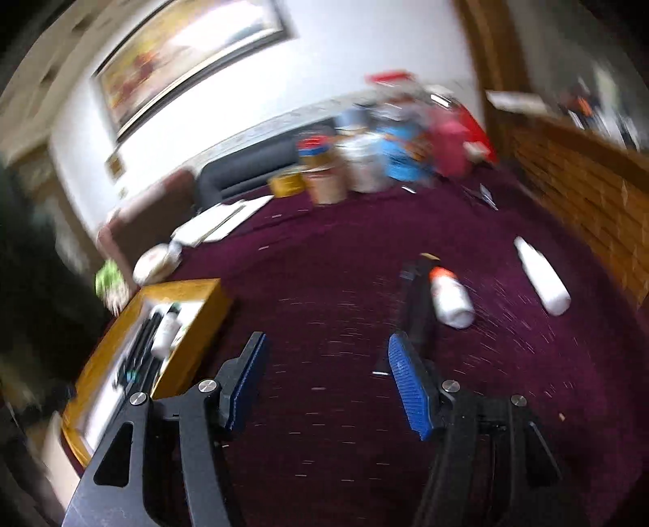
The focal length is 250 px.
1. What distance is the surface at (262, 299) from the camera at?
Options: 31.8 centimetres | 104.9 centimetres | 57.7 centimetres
31.8 centimetres
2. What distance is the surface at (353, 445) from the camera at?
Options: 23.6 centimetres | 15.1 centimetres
15.1 centimetres
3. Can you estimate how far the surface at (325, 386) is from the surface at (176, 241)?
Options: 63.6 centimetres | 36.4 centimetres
63.6 centimetres
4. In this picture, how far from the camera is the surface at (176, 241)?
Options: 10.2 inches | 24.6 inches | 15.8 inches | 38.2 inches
24.6 inches
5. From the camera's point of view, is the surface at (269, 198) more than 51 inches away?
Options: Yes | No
No
